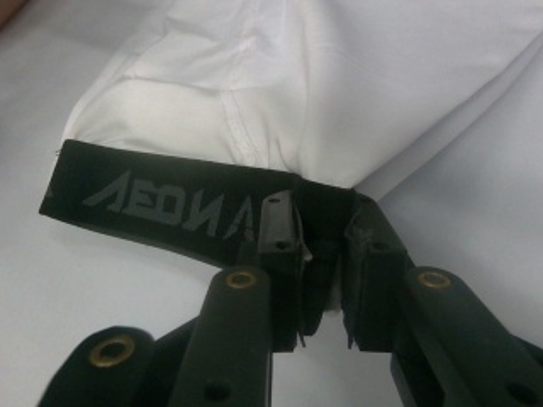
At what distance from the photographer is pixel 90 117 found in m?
0.201

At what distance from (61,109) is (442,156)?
0.218 m

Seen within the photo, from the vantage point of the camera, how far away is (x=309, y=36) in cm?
17.4

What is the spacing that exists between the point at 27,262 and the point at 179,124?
10.4 centimetres

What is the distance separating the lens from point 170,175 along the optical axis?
0.155 m

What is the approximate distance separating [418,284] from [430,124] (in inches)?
3.95

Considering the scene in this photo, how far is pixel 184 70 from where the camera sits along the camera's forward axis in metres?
0.198

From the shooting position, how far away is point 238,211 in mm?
133

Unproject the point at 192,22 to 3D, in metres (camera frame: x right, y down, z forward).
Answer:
(-0.046, -0.105, 0.214)

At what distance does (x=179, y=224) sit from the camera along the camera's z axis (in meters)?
0.146

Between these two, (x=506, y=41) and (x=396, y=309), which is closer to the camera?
(x=396, y=309)

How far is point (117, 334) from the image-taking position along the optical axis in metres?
0.062

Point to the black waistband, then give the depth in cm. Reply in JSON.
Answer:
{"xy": [167, 207], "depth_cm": 15.1}

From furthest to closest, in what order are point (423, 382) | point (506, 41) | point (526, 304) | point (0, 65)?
1. point (0, 65)
2. point (506, 41)
3. point (526, 304)
4. point (423, 382)

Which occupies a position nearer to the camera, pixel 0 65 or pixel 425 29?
pixel 425 29

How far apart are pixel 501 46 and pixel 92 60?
232 millimetres

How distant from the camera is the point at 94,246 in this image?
18.1 cm

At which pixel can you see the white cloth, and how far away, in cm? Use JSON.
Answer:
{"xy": [326, 83], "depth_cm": 16.1}

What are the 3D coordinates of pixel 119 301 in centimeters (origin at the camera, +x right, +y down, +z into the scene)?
(-6.8, 4.4, 16.6)
